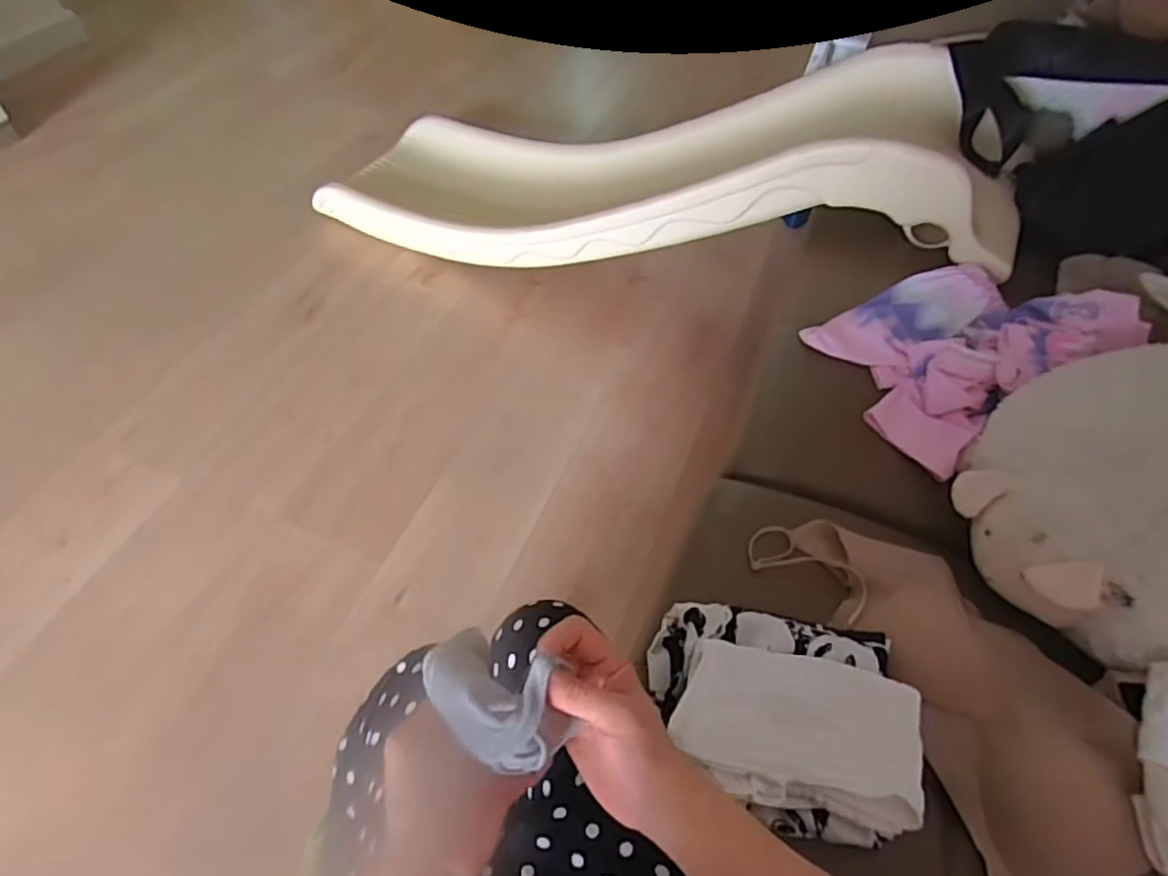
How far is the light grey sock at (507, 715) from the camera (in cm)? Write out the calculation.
Opposite edges: (426, 652), (575, 733)
Real span ≈ 9.4 cm
Span in pixels = √((575 − 426)² + (733 − 652)²) = 170 px
Focal length ≈ 660 px
Depth = focal length × real span ÷ span in pixels = 660 × 9.4 ÷ 170 = 36.5 cm
